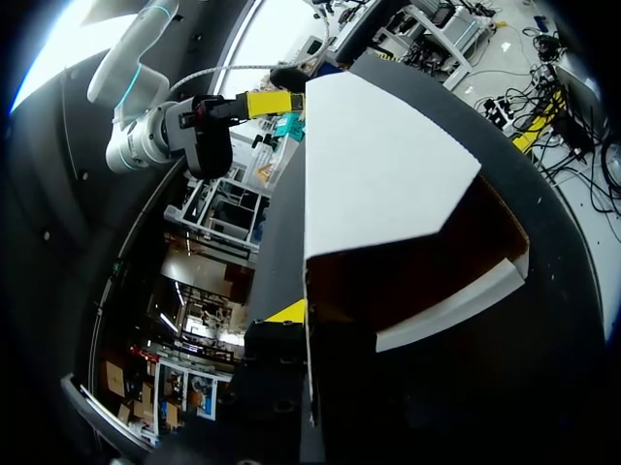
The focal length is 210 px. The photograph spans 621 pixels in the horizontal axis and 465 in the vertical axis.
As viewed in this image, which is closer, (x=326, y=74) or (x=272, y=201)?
(x=272, y=201)

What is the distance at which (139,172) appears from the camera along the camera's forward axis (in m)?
2.640

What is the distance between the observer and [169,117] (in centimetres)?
18.8

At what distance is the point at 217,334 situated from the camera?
451.6cm

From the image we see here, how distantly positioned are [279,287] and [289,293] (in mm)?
59

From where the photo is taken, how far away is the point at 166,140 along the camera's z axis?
0.212 m

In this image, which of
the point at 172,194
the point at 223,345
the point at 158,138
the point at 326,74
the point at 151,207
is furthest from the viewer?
the point at 223,345

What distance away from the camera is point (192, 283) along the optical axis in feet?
15.317

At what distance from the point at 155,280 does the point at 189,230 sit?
95.74 inches

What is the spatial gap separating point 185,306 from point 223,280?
4.441 feet

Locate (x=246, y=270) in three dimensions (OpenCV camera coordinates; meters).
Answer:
(-1.274, 0.839, 3.807)

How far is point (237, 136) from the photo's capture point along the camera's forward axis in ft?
14.540

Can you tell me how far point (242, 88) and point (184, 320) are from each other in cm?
612.3

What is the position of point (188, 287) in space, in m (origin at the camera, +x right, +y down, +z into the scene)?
(-3.338, 1.609, 4.660)

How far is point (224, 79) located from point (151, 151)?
212.95 inches

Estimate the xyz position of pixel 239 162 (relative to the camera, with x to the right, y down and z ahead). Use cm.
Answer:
(-155.8, -140.6, 403.1)

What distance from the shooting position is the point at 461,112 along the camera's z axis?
0.357ft

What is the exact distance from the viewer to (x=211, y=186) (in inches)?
141.55

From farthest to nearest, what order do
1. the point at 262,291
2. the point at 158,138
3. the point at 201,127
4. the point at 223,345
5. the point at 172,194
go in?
the point at 223,345 > the point at 172,194 > the point at 262,291 > the point at 158,138 > the point at 201,127

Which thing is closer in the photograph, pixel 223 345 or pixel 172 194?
pixel 172 194

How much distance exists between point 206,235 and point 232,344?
3.340 m

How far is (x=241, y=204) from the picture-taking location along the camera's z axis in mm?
3689

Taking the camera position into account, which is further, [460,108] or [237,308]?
[237,308]
